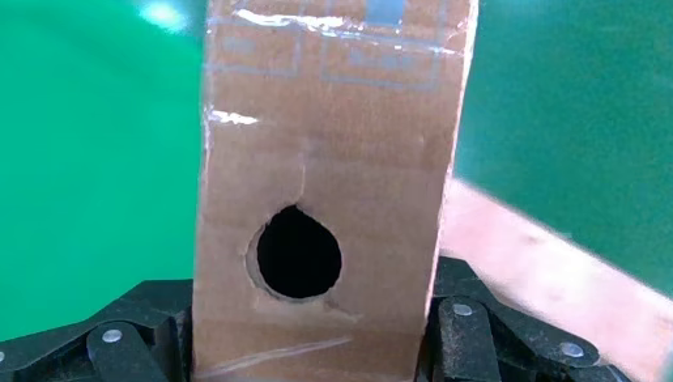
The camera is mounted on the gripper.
Operator: Depth to the surface at column 136, row 60, please. Give it in centimeters. A rough figure will do. Write numbers in words.
Robot: fifty-seven centimetres
Operator: How far does the surface at column 136, row 60 sit from the surface at column 485, row 49 in centimeters? A rough figure will do. Write numbers in words.
Robot: thirty-six centimetres
Operator: Of the two, the surface at column 495, row 20 and the surface at column 60, row 262, which one is farther back?
Robot: the surface at column 495, row 20
Operator: How far into the scene is the surface at column 536, row 94, counting from the camera in centimeters? A rough figure will do. Write numbers in words.
Robot: sixty-one centimetres
